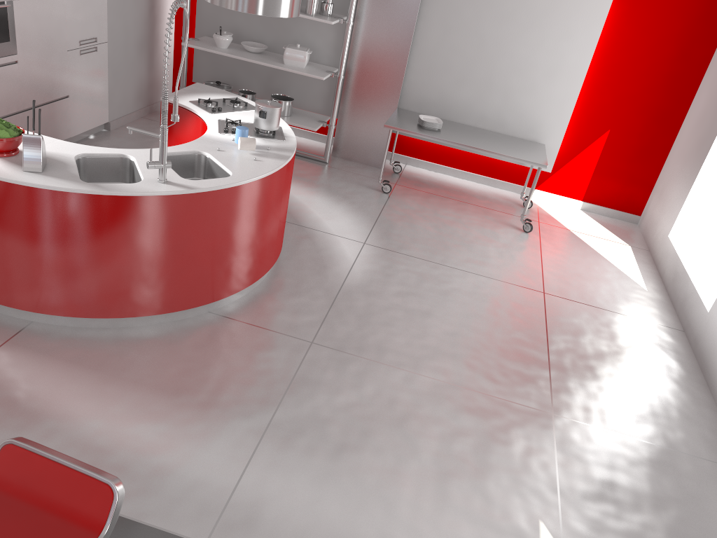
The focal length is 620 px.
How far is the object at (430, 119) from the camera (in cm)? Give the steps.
Edges: (418, 116), (442, 121)
Physical size ≈ 23.4 cm
Apparent size = √((442 - 418)² + (121 - 116)²) = 25 px
Depth = focal length × physical size / apparent size = 620 × 23.4 / 25 = 580.3 cm
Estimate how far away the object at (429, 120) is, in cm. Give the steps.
Edges: (418, 119), (442, 121)
Physical size ≈ 23.4 cm
Apparent size = √((442 - 418)² + (121 - 119)²) = 24 px
Depth = focal length × physical size / apparent size = 620 × 23.4 / 24 = 604.5 cm
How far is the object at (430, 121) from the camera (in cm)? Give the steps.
Edges: (418, 119), (442, 122)
Physical size ≈ 23.4 cm
Apparent size = √((442 - 418)² + (122 - 119)²) = 24 px
Depth = focal length × physical size / apparent size = 620 × 23.4 / 24 = 604.5 cm
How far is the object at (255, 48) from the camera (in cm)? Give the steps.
Edges: (240, 43), (267, 48)
Physical size ≈ 27.3 cm
Apparent size = √((267 - 240)² + (48 - 43)²) = 27 px
Depth = focal length × physical size / apparent size = 620 × 27.3 / 27 = 626.9 cm
